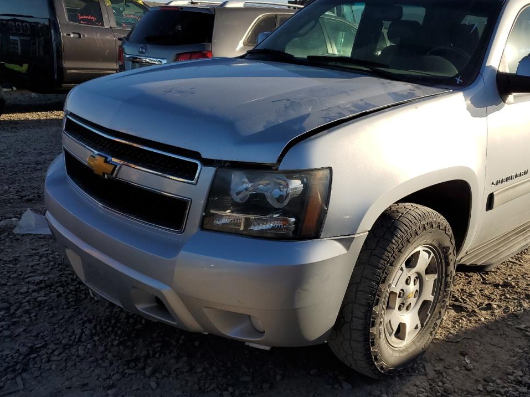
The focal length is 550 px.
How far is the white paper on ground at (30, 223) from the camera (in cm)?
403.5
